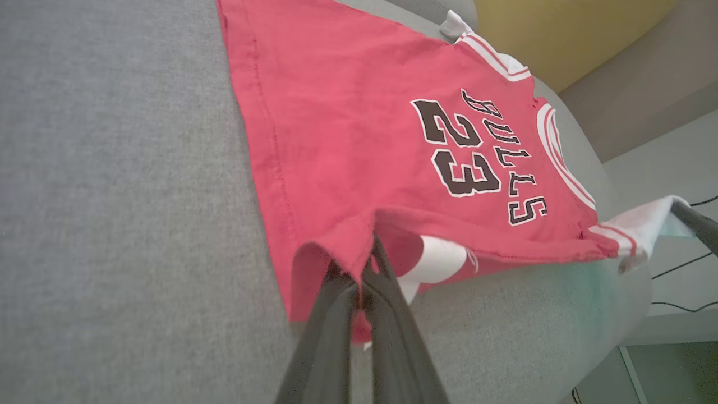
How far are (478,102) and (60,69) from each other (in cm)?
33.7

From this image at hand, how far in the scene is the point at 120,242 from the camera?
112mm

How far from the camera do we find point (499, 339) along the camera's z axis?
207mm

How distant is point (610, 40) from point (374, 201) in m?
0.817

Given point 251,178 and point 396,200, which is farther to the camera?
point 396,200

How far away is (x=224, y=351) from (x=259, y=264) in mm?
41

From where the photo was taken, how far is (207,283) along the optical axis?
0.123 metres

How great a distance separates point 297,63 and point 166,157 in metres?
0.112

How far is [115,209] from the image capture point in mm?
114

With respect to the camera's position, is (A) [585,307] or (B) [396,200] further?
(A) [585,307]

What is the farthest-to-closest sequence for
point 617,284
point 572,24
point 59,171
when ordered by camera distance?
1. point 572,24
2. point 617,284
3. point 59,171

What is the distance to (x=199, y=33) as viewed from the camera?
0.166 metres

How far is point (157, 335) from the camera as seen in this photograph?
109 mm

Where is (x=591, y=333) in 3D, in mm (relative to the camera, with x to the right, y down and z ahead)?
(255, 131, 290)

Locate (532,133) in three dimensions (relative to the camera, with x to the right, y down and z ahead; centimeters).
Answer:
(22.2, -10.3, 34.8)

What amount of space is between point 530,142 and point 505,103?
2.29 inches

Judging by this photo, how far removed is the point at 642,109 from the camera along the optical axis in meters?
0.645

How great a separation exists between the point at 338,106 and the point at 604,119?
872mm

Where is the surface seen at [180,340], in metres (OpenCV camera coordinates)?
(-0.075, 0.053, 0.112)

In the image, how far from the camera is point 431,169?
212mm

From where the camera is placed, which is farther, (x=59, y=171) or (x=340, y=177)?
(x=340, y=177)

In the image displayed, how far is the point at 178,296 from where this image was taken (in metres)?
0.116

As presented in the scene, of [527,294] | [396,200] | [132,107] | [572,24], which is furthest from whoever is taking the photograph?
[572,24]
